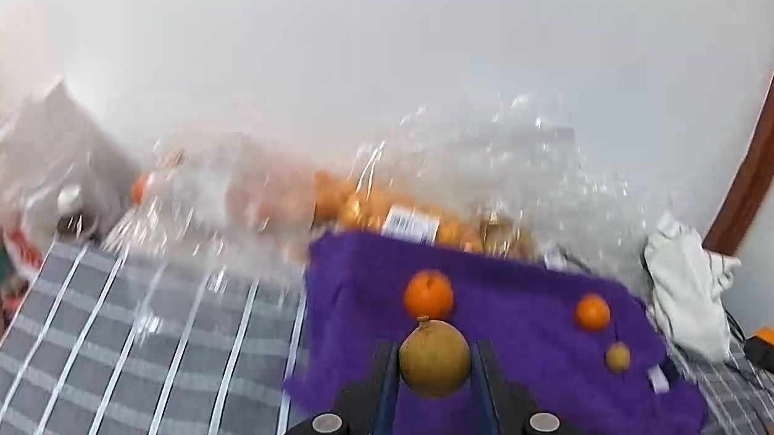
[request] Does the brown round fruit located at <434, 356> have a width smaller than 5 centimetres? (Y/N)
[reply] Y
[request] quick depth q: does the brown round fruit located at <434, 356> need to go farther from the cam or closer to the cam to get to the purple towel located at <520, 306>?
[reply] farther
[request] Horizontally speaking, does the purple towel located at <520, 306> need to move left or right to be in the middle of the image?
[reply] left
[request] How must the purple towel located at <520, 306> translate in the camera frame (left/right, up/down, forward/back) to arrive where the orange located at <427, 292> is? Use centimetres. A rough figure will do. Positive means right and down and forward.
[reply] [-9, -2, -7]
